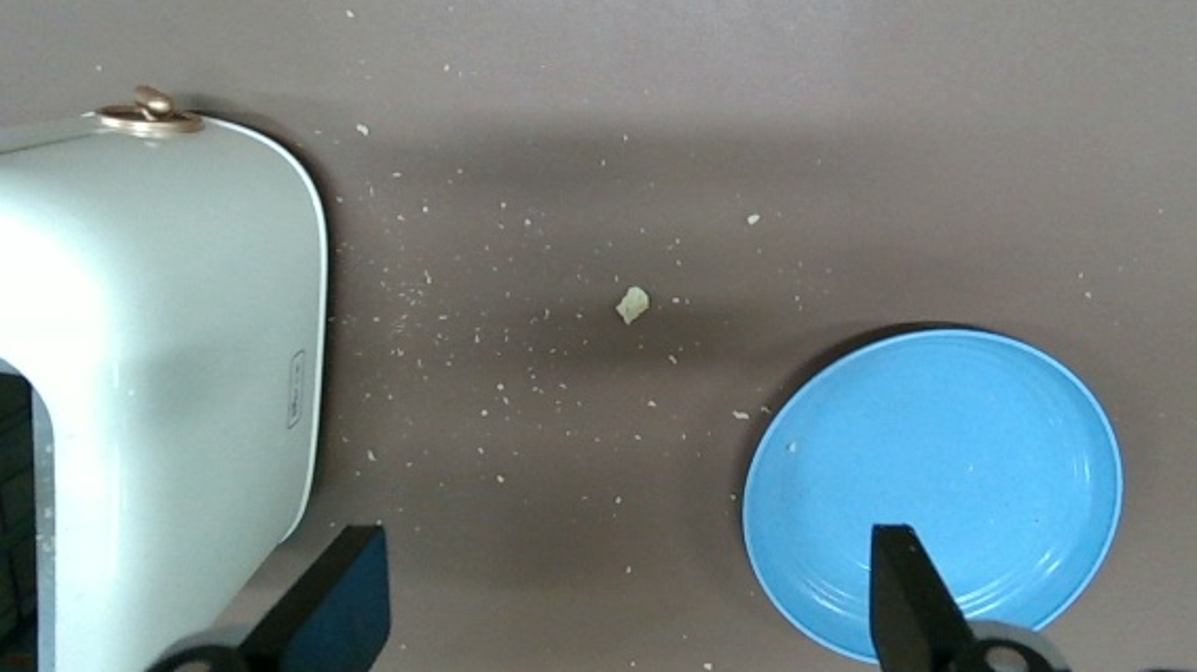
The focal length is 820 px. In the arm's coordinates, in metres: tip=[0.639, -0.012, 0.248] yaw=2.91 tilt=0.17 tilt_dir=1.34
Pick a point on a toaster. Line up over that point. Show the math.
Toaster: pixel (151, 394)
Going straight down, the gripper lands at: (662, 224)
Gap right in the image ≈ -0.168 m
Gap up in the image ≈ -0.016 m
Image right, in the arm's axes = (cos(yaw), sin(yaw)) = (cos(2.91), sin(2.91)) = (-0.973, 0.230)
Image up, in the arm's axes = (-sin(yaw), cos(yaw)) = (-0.230, -0.973)
Move = gap right × image right + gap up × image up = -0.168 × (-0.973, 0.230) + (-0.016) × (-0.230, -0.973) = (0.167, -0.023) m
Goal = tip + move = (0.639, -0.012) + (0.167, -0.023) = (0.806, -0.035) m
Distance to move = √(0.167² + (-0.023)²) = 0.169 m
Lined up before moving (within 0.02 m)? 0.169 ≥ 0.02, so no
